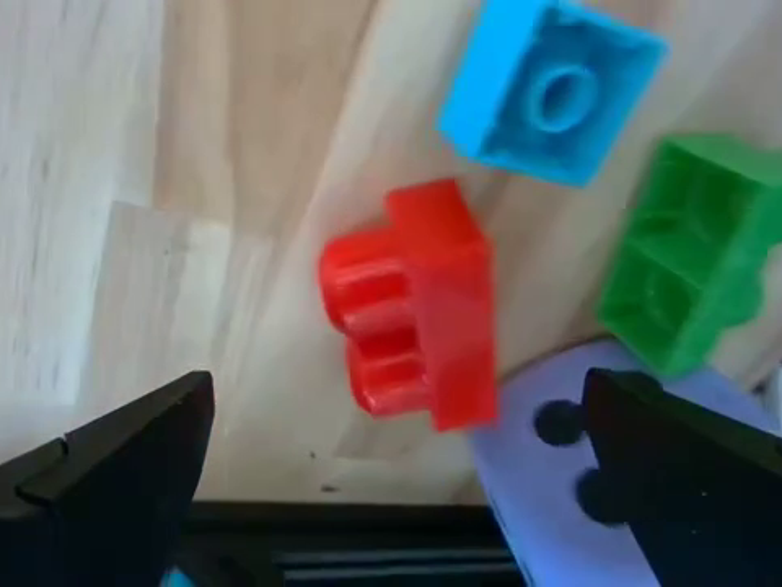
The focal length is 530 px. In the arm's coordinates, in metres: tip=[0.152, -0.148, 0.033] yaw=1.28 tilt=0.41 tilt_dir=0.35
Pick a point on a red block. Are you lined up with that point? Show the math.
Red block: at (403, 271)
Where the gripper would land: (376, 327)
Offset right in the picture ≈ 0.006 m
Offset up in the picture ≈ 0.016 m
Picture right, in the arm's axes = (cos(yaw), sin(yaw)) = (cos(1.28), sin(1.28)) = (0.287, 0.958)
Picture up, in the arm's axes = (-sin(yaw), cos(yaw)) = (-0.958, 0.287)
Move = offset right × picture right + offset up × picture up = 0.006 × (0.287, 0.958) + 0.016 × (-0.958, 0.287) = (-0.014, 0.010) m
Goal = tip + move = (0.152, -0.148) + (-0.014, 0.010) = (0.138, -0.138) m
Length of the move = √((-0.014)² + 0.010²) = 0.017 m
Lined up (within 0.02 m)? 0.017 < 0.02, so yes
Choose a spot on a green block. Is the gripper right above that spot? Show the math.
Green block: at (732, 198)
Where the gripper would land: (376, 327)
Offset right in the picture ≈ 0.091 m
Offset up in the picture ≈ 0.022 m
Picture right, in the arm's axes = (cos(yaw), sin(yaw)) = (cos(1.28), sin(1.28)) = (0.287, 0.958)
Picture up, in the arm's axes = (-sin(yaw), cos(yaw)) = (-0.958, 0.287)
Move = offset right × picture right + offset up × picture up = 0.091 × (0.287, 0.958) + 0.022 × (-0.958, 0.287) = (0.005, 0.093) m
Goal = tip + move = (0.152, -0.148) + (0.005, 0.093) = (0.157, -0.055) m
Length of the move = √(0.005² + 0.093²) = 0.093 m
Lined up (within 0.02 m)? 0.093 ≥ 0.02, so no
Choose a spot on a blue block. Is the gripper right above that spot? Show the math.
Blue block: at (557, 66)
Where the gripper would land: (376, 327)
Offset right in the picture ≈ 0.037 m
Offset up in the picture ≈ 0.056 m
Picture right, in the arm's axes = (cos(yaw), sin(yaw)) = (cos(1.28), sin(1.28)) = (0.287, 0.958)
Picture up, in the arm's axes = (-sin(yaw), cos(yaw)) = (-0.958, 0.287)
Move = offset right × picture right + offset up × picture up = 0.037 × (0.287, 0.958) + 0.056 × (-0.958, 0.287) = (-0.043, 0.052) m
Goal = tip + move = (0.152, -0.148) + (-0.043, 0.052) = (0.109, -0.096) m
Length of the move = √((-0.043)² + 0.052²) = 0.067 m
Lined up (within 0.02 m)? 0.067 ≥ 0.02, so no
